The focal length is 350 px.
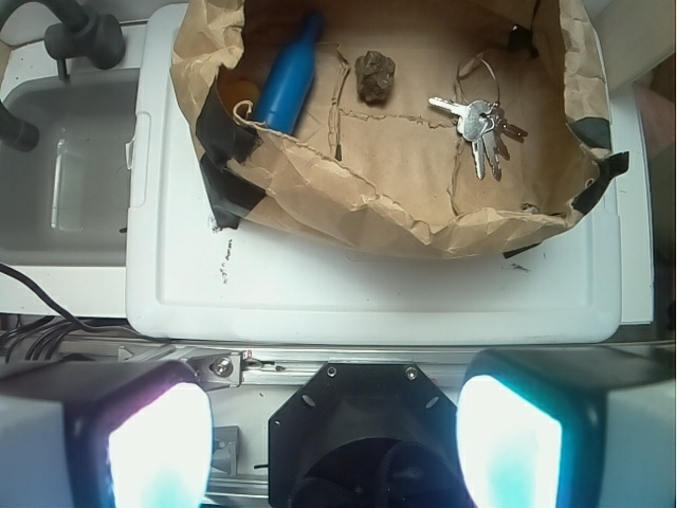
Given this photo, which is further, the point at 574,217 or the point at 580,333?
the point at 580,333

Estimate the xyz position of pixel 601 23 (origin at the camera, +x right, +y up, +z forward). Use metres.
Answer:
(0.244, 0.205, 0.267)

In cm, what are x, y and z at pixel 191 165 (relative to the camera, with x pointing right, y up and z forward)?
(-10.9, 7.9, 29.0)

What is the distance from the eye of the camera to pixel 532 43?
0.839ft

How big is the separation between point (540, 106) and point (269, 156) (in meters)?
0.240

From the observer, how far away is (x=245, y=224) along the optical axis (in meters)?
0.285

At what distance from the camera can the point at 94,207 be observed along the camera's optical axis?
12.68 inches

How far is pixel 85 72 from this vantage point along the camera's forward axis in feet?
1.018

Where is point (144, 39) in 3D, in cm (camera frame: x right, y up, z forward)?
(-16.2, 20.0, 30.0)

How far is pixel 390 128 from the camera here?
0.288 metres

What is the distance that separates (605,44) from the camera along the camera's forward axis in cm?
26.6

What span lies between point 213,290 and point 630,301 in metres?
0.348

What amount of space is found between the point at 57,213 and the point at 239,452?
0.911 ft

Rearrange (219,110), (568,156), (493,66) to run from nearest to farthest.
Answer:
(219,110) < (568,156) < (493,66)

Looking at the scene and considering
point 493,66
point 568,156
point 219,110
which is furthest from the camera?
point 493,66

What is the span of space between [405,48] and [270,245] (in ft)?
0.666

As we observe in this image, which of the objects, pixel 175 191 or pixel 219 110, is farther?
pixel 175 191

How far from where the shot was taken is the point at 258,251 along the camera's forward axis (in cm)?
28.3

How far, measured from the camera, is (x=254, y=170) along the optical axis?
17.8cm

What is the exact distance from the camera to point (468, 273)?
276 mm

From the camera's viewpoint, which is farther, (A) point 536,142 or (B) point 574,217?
(A) point 536,142

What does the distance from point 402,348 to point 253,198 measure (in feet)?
0.536

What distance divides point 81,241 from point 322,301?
22.9cm
